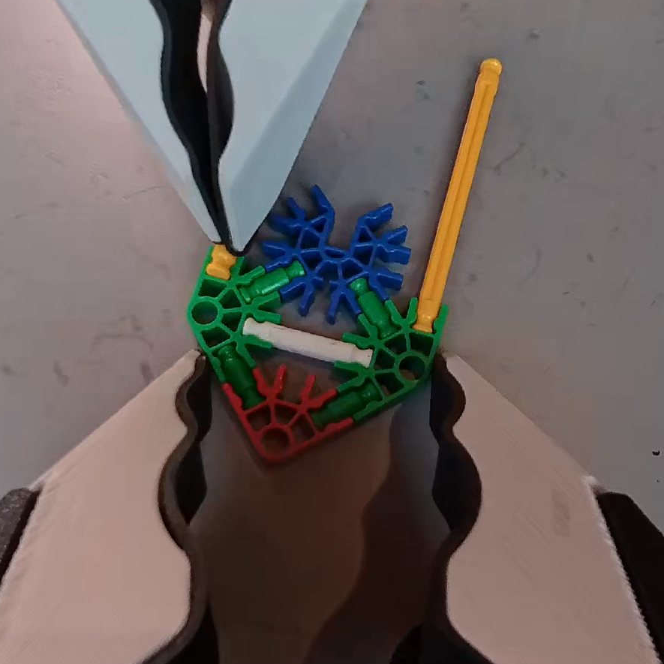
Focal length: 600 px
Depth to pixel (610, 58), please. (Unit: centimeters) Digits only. 19.5
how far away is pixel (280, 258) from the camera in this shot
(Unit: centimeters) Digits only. 16.1
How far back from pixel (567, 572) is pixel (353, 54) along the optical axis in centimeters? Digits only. 11.9
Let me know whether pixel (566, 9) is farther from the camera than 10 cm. Yes.
